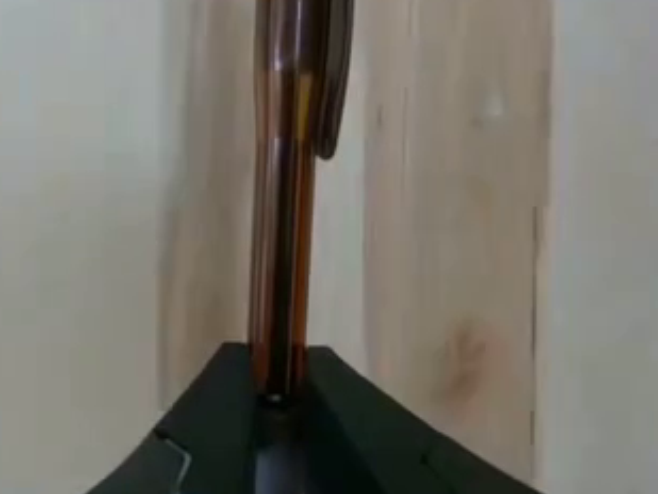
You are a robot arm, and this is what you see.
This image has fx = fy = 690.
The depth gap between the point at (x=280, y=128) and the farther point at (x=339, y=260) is fifty-six millimetres.
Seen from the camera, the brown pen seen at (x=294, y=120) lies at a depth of ninety-four millimetres.
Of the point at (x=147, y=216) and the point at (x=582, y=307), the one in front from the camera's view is the point at (x=147, y=216).
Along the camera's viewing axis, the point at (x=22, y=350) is one hundred thirty-two millimetres out.
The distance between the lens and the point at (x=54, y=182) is one hundred thirty-three millimetres.
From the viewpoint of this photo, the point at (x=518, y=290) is one hundred sixty-three millimetres away.
